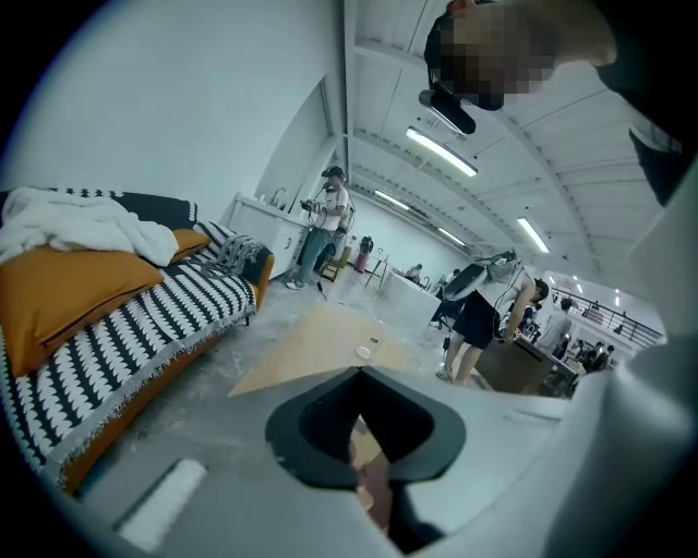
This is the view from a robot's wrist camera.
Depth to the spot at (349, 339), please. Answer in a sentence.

Relative to the camera, the spot at (349, 339) sits at a depth of 58.3 centimetres.

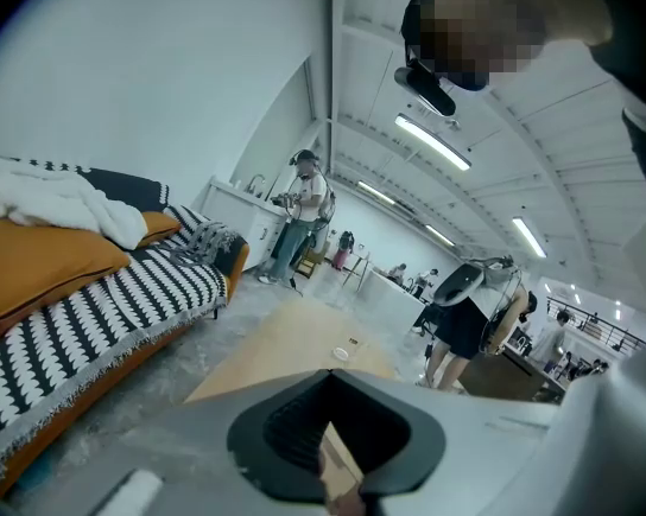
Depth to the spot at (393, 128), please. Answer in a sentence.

Relative to the camera, the spot at (393, 128) sits at a depth of 238.2 centimetres.

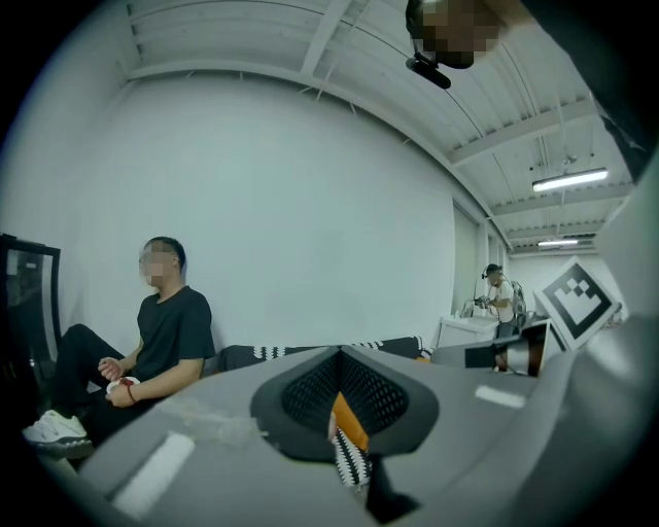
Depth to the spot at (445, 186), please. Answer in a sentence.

Relative to the camera, the spot at (445, 186) sits at a depth of 159.5 centimetres.

